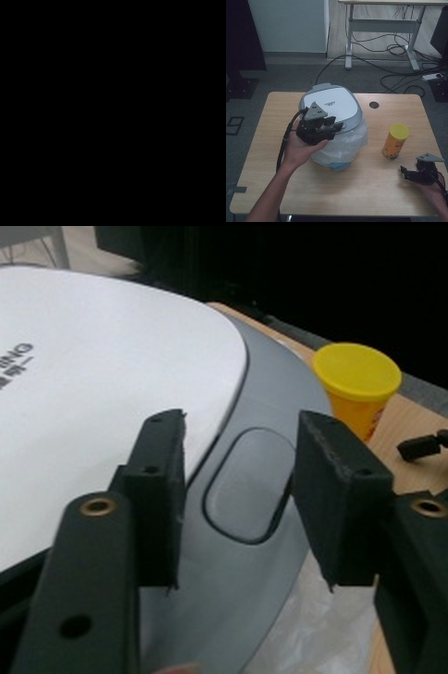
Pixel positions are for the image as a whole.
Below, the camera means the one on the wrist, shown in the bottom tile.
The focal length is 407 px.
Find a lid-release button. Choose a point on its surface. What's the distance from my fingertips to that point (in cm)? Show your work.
Where the fingertips would meet: at (250, 457), depth ≈ 11.2 cm
Lid-release button: at (249, 480), depth ≈ 11.8 cm
Forward = object depth - fingertip depth = 11.8 - 11.2 = 0.6 cm
Right of the fingertips ≈ 0.0 cm
Down from the fingertips ≈ 0.7 cm
Total distance = sqrt(forward^2 + right^2 + down^2) = sqrt(0.6^2 + 0.0^2 + 0.7^2) = 0.9 cm
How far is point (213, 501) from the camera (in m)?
0.112
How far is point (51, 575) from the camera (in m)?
0.056
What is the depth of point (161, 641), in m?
0.090
